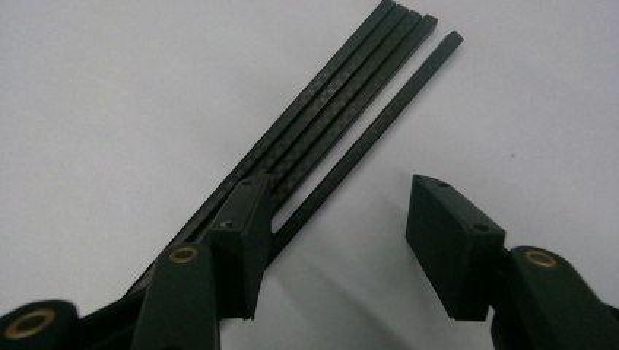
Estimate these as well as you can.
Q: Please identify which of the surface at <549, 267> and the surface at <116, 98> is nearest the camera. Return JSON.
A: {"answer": "surface at <549, 267>"}
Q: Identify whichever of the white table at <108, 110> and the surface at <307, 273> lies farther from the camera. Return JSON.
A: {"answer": "white table at <108, 110>"}
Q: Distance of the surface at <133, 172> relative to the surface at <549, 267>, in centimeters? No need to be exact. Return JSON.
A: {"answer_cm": 13}
